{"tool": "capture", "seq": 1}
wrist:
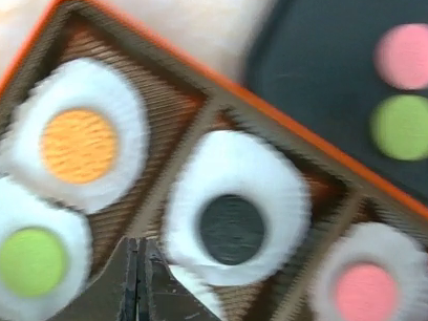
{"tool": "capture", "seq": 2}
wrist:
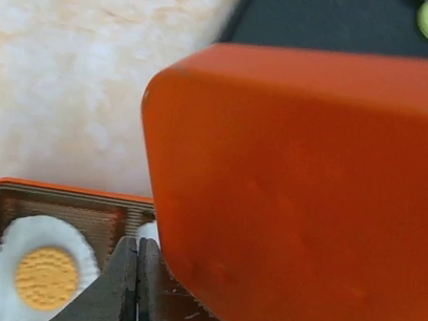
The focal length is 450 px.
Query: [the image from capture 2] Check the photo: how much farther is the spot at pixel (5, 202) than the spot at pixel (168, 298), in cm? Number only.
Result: 22.5
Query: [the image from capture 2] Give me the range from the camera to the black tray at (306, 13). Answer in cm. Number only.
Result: 47.4
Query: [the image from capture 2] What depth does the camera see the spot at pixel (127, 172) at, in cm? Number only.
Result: 37.8
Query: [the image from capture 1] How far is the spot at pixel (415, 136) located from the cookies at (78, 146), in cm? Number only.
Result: 23.2
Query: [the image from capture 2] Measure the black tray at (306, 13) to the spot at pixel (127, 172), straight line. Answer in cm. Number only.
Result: 24.2
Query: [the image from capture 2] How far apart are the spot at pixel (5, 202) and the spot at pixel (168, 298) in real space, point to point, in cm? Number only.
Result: 26.9
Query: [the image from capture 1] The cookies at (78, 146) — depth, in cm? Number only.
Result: 28.6
